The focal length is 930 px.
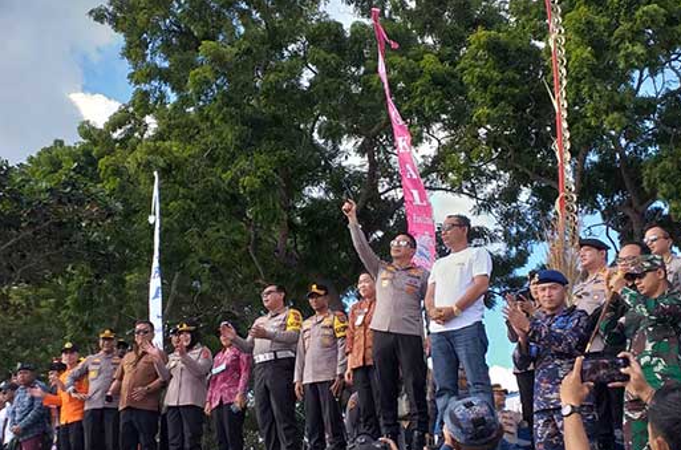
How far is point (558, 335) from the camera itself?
556 cm

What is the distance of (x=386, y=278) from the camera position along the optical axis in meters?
7.31

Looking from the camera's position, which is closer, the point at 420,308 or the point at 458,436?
the point at 458,436

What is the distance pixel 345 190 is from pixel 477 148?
314 centimetres

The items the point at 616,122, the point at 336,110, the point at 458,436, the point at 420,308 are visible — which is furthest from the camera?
the point at 336,110

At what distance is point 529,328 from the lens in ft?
19.3

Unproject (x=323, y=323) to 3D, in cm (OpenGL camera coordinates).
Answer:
(-15, -86, -814)

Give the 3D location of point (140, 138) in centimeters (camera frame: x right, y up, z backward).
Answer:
(-422, 182, -1983)

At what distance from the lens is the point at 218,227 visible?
56.9ft

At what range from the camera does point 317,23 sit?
18.7 metres

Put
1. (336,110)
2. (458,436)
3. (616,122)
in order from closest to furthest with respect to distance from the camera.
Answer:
(458,436) < (616,122) < (336,110)

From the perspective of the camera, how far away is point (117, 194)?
59.8 ft

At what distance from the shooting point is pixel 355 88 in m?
18.3

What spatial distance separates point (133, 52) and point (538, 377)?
15534 millimetres

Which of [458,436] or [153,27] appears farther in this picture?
[153,27]

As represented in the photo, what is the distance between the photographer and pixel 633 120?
15.7m

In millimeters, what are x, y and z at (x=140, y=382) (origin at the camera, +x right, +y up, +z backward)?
(-1988, -1569, -9297)

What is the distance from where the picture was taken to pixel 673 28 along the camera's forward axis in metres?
15.6

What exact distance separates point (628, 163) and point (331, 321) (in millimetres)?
10224

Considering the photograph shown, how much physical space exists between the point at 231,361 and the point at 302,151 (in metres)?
9.33

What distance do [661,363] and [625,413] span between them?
33 cm

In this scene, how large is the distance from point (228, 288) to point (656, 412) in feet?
53.5

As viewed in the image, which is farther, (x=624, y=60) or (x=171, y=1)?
(x=171, y=1)
